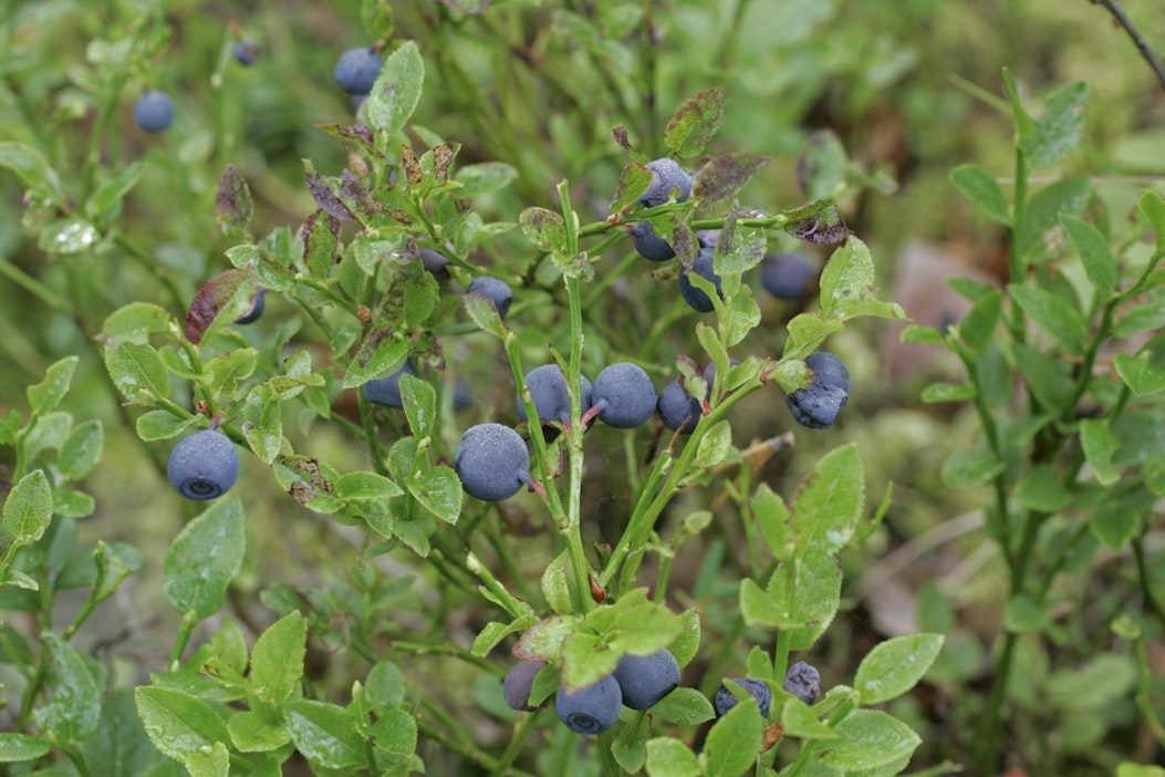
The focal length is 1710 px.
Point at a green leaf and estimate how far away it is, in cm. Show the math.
Location: (205, 559)
Opposite edges: (180, 612), (235, 495)
Span in pixels = √((235 - 180)² + (612 - 495)²) = 129 px
True span ≈ 1.5 cm
Depth = focal length × true span / span in pixels = 1710 × 1.5 / 129 = 19.9 cm
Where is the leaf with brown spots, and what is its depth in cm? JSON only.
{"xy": [221, 301], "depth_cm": 17.1}
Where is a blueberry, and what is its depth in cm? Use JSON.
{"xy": [491, 462], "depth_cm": 16.5}
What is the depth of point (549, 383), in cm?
17.2
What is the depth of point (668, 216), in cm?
16.9
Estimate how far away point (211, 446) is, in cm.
16.8
